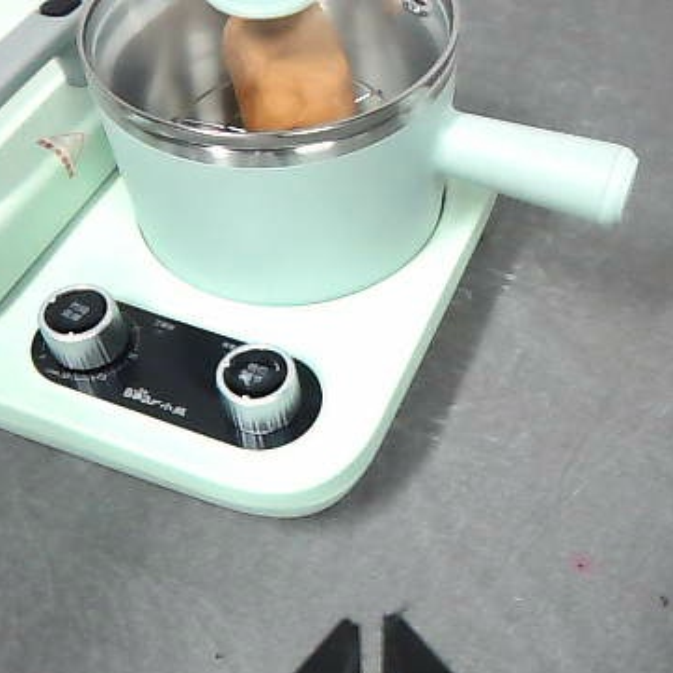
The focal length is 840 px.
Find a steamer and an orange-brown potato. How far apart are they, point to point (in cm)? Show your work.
Steamer: pixel (288, 206), depth ~ 33.6 cm
Orange-brown potato: pixel (288, 73), depth ~ 34.9 cm
Offset in the image plane ~ 5.8 cm
Depth offset = 34.9 - 33.6 = 1.3 cm
Total distance = sqrt(offset in the image plane**2 + depth offset**2) = sqrt(5.8**2 + 1.3**2) = 5.9 cm
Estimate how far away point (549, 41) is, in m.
0.58
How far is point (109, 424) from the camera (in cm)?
35.1
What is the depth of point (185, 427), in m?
0.35
